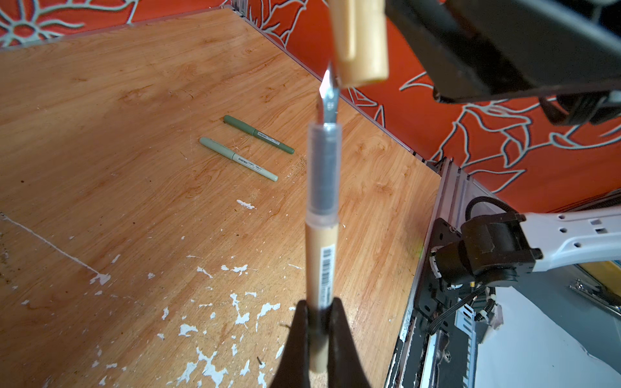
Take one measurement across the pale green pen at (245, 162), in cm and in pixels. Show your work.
True size ≈ 14.0 cm
Endpoints: (200, 138), (277, 179)
Apparent size = √((277 - 200)² + (179 - 138)²) = 87 px
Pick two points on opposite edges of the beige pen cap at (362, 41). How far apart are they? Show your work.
True size ≈ 1.3 cm
Endpoints: (334, 44), (386, 40)
Apparent size = √((386 - 334)² + (44 - 40)²) = 52 px
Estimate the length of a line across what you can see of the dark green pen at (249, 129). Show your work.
True size ≈ 13.9 cm
Endpoints: (224, 117), (294, 151)
Apparent size = √((294 - 224)² + (151 - 117)²) = 78 px
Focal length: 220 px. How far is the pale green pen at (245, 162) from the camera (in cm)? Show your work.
Depth = focal length × true size / apparent size = 220 × 14.0 / 87 = 35.4 cm
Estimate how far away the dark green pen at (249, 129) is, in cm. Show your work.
Depth = focal length × true size / apparent size = 220 × 13.9 / 78 = 39.2 cm
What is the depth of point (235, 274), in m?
0.288
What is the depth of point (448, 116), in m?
0.548
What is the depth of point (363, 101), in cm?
63.5
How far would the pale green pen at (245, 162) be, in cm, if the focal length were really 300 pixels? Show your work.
Depth = focal length × true size / apparent size = 300 × 14.0 / 87 = 48.3 cm
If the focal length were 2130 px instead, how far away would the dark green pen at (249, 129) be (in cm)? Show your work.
Depth = focal length × true size / apparent size = 2130 × 13.9 / 78 = 379.6 cm
